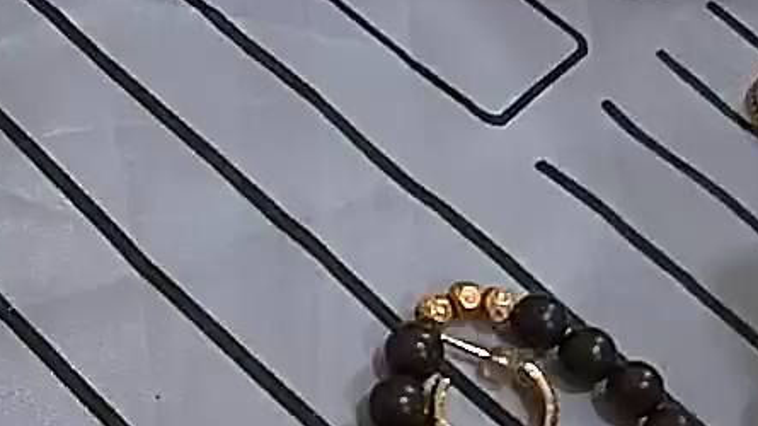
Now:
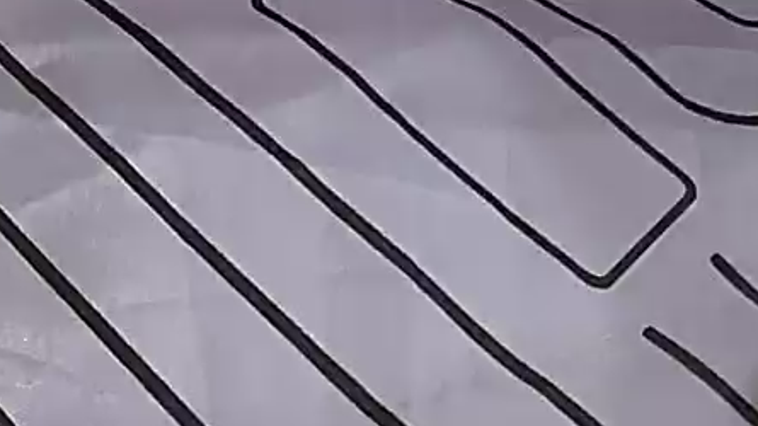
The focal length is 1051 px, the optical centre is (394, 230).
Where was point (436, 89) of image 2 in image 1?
out of view
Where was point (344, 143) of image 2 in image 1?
[263, 1]
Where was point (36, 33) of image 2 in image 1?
out of view
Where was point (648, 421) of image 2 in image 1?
[542, 243]
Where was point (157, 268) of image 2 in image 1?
[89, 104]
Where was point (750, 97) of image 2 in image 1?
out of view
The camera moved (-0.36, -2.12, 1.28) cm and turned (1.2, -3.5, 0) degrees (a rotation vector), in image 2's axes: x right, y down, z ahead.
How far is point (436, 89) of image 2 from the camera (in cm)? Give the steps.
Match in image 1: out of view, so can't triangulate
Depth by eye: about 16.9 cm
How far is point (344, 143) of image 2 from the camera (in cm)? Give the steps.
Match in image 1: (263, 1)
Lens distortion: small
With the camera's turn undone = (263, 1) rotated by (-1.2, 3.5, 0) degrees = (328, 25)
Parallax in y = 25 - 143 = -118 px
Pixels from centre = 25 - 230 = -205 px
Depth = (focal length * move down - pixels from centre * move ahead) / parallax = (1051 * (-2.12) - (-205) * 1.28) / (-118) = (-2228.12 - (-262.4)) / (-118) = -1965.72 / (-118) = 16.7 cm
